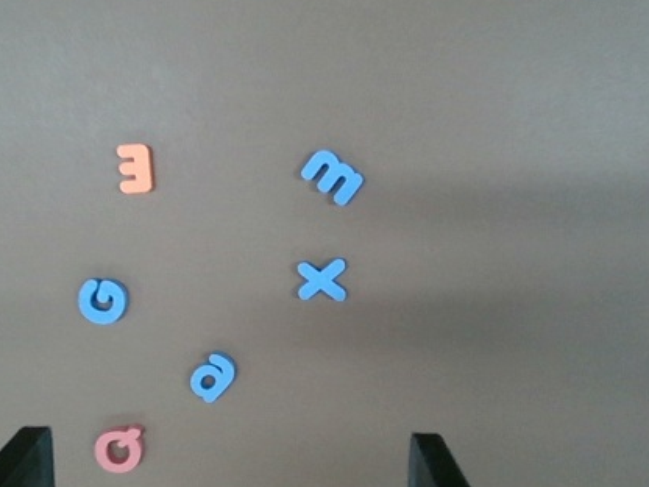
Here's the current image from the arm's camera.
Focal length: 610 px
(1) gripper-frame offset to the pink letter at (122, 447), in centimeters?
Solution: It's 9.6 centimeters to the left, 11.4 centimeters down and 25.9 centimeters forward.
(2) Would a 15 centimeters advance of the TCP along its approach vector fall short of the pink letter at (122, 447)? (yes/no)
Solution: yes
